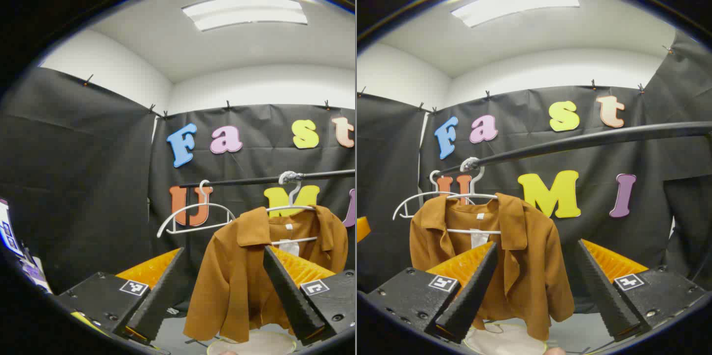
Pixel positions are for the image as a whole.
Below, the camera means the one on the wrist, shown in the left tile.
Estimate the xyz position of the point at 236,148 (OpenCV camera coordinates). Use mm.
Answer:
(382, -220, 966)

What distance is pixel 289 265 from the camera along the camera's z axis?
0.08m

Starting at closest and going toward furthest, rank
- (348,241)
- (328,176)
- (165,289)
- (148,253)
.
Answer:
(165,289), (328,176), (348,241), (148,253)

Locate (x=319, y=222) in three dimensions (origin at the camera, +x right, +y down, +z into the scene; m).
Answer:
(0.314, 0.122, 0.238)

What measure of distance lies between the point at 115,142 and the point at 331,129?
4.901 feet

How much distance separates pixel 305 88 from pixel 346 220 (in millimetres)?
1376

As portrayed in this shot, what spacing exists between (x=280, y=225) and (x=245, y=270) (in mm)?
148

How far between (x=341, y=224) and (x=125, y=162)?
122.5 centimetres

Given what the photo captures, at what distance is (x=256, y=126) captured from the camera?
930 mm

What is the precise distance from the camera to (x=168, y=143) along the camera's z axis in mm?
1297

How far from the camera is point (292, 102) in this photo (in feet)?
2.72

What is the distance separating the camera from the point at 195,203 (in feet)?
3.39

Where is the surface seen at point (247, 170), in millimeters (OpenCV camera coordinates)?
(426, -52, 894)

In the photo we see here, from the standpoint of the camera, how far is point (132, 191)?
43.77 inches

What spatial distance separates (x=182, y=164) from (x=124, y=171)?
0.44 meters

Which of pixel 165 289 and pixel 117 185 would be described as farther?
pixel 117 185

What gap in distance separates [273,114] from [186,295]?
171.6cm

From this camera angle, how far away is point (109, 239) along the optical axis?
90.2cm

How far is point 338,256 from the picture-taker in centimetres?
17.0

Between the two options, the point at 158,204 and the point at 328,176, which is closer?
the point at 328,176

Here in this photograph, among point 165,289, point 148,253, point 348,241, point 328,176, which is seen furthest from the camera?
point 148,253

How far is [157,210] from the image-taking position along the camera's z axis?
116.4 cm

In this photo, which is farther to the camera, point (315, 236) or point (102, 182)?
point (102, 182)
